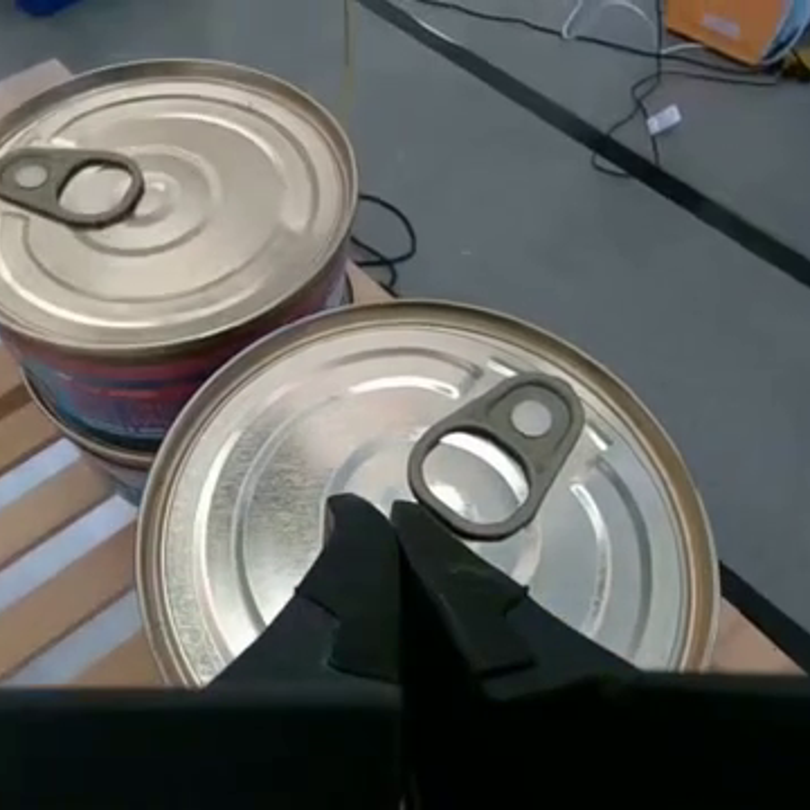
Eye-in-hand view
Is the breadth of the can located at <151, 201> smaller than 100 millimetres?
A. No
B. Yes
B
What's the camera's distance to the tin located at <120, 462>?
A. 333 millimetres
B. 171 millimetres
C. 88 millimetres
B
